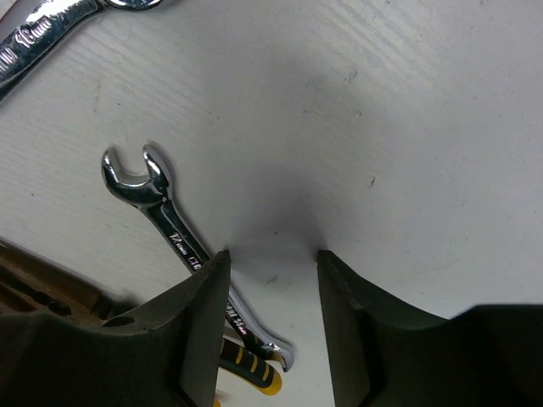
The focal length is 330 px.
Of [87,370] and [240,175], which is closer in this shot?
[87,370]

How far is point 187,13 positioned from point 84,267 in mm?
118

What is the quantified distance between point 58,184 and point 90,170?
0.60 inches

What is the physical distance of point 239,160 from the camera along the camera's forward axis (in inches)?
4.88

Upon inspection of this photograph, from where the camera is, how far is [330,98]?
0.368 ft

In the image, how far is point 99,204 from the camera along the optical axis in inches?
5.26

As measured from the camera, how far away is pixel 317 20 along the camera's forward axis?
0.327 ft

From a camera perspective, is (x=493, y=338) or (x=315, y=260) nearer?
(x=493, y=338)

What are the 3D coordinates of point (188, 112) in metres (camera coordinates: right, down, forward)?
(-0.030, -0.032, 0.114)

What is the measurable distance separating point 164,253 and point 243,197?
4.6 cm

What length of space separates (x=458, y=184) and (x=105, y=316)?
167 millimetres

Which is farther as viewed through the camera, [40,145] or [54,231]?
[54,231]

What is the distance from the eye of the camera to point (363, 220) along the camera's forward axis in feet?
0.458

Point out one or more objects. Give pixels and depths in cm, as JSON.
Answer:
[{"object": "small wrench", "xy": [165, 219], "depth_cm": 13.5}]

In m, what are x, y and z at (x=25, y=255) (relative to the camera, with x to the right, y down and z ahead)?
(-0.111, 0.022, 0.146)

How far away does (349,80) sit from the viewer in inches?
4.29

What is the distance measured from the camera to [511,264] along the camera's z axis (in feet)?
0.507

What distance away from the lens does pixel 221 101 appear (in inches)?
4.41
